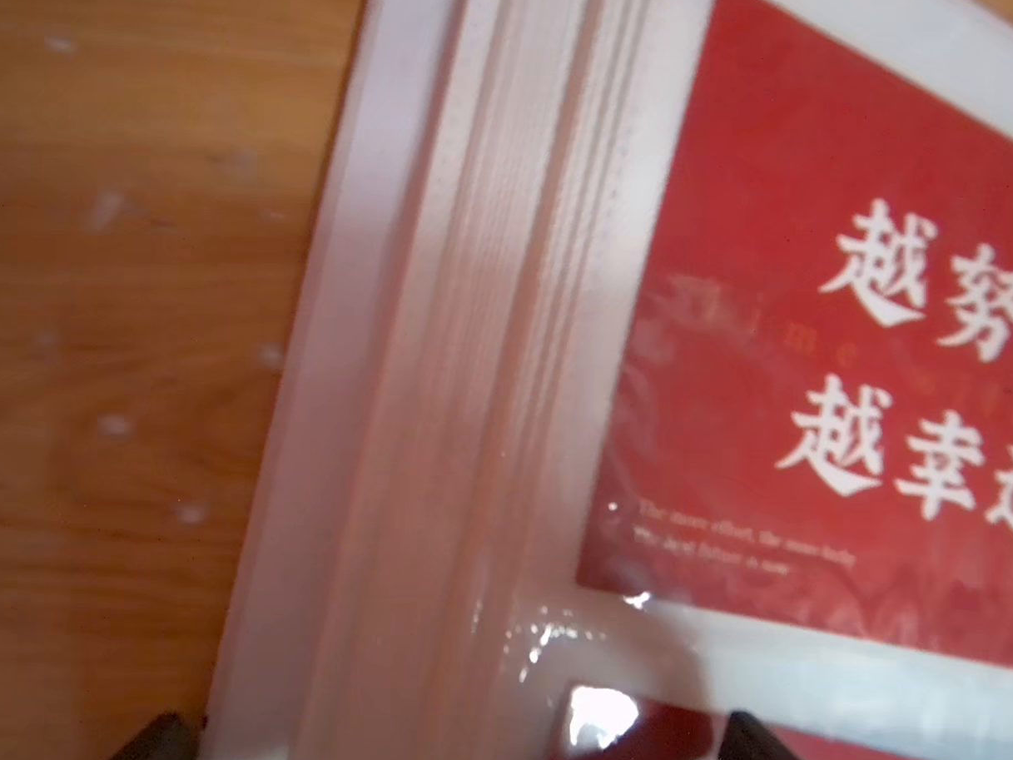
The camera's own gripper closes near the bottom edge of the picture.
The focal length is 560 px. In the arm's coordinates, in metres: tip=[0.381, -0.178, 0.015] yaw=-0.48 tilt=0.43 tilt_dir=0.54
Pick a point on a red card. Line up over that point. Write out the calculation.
Red card: at (929, 409)
Going straight down, the gripper lands at: (443, 741)
Gap right in the picture: about 0.093 m
Gap up in the picture: about 0.053 m
Picture right, in the arm's axes = (cos(yaw), sin(yaw)) = (cos(-0.48), sin(-0.48)) = (0.887, -0.462)
Picture up, in the arm's axes = (-sin(yaw), cos(yaw)) = (0.462, 0.887)
Move = gap right * picture right + gap up * picture up = 0.093 * (0.887, -0.462) + 0.053 * (0.462, 0.887) = (0.107, 0.004) m
New position = tip + move = (0.381, -0.178) + (0.107, 0.004) = (0.488, -0.174) m
Distance to move = sqrt(0.107^2 + 0.004^2) = 0.107 m
Already lined up (within 0.02 m)? 0.107 >= 0.02, so no
